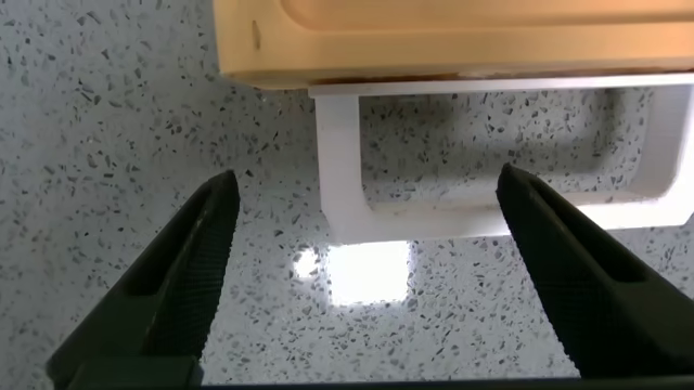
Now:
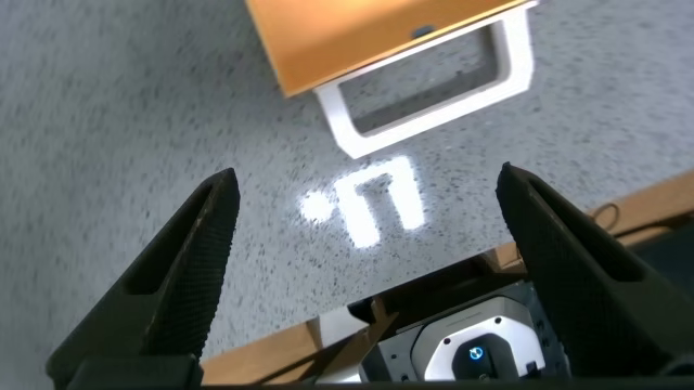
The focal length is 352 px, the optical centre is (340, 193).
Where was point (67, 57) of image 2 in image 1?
[31, 301]
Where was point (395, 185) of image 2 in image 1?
out of view
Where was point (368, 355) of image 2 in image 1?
out of view
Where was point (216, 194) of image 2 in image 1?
on the gripper
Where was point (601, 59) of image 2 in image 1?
out of view
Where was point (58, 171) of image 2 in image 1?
out of view
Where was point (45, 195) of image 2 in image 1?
out of view
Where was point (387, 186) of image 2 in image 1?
out of view
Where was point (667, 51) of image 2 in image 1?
out of view
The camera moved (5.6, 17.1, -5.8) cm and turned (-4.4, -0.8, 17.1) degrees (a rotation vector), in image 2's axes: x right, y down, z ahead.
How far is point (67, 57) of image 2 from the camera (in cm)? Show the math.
Match in image 1: (31, 301)
Lens distortion: small
Without the rotation = (31, 301) rotated by (4.4, 0.8, -17.1) degrees = (88, 353)
Parallax in y = 353 - 57 = 296 px
Pixels from centre = 353 - 193 = 160 px
Depth = (focal length * move down - pixels from centre * move ahead) / parallax = (352 * 17.1 - 160 * (-5.8)) / 296 = (6019.2 - (-928)) / 296 = 6947.2 / 296 = 23.5 cm
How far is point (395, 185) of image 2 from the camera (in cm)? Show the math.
Match in image 1: out of view, so can't triangulate
Estimated depth: about 28.7 cm
